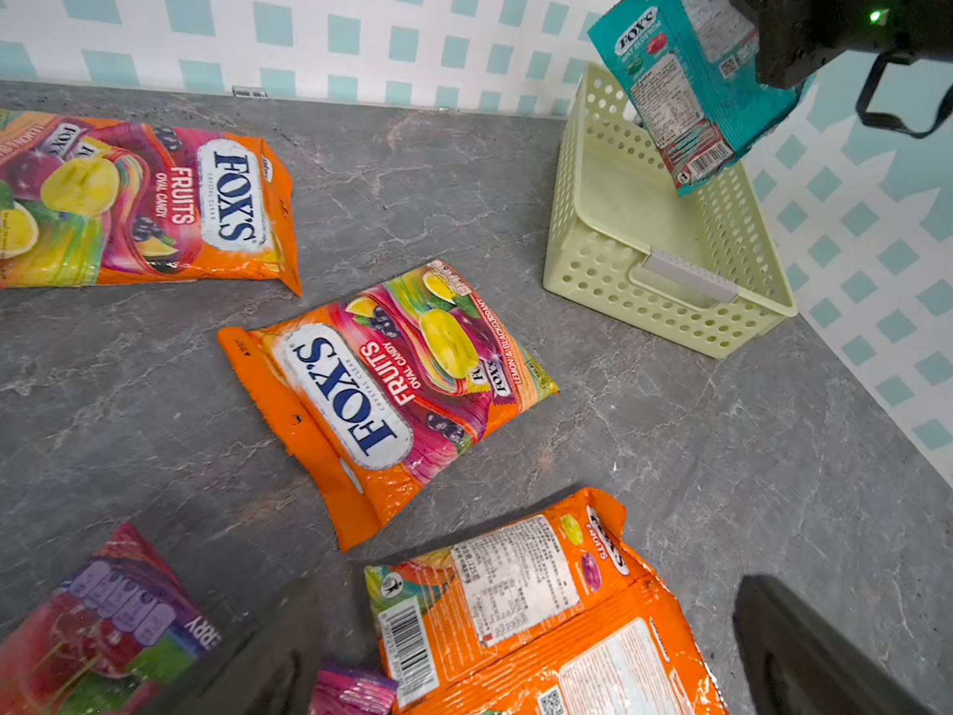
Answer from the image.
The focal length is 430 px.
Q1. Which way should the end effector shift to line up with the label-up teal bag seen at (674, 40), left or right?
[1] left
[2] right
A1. 2

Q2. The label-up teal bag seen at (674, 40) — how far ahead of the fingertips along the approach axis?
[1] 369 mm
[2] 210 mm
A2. 1

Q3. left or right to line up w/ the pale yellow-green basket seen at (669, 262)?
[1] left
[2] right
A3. 2

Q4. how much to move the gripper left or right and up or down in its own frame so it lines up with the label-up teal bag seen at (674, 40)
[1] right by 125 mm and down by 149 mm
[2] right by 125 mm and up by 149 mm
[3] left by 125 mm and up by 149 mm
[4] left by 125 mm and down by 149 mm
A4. 2

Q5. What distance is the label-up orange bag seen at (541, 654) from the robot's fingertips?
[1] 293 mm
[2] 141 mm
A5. 2

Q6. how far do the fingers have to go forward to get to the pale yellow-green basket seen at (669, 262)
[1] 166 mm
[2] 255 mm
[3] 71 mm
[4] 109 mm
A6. 2

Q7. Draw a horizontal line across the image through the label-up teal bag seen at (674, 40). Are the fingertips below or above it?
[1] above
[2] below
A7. 2

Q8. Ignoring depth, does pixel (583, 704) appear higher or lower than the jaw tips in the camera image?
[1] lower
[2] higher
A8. 1

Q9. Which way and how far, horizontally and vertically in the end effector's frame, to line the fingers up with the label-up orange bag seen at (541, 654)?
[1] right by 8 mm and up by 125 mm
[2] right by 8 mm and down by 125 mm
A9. 2

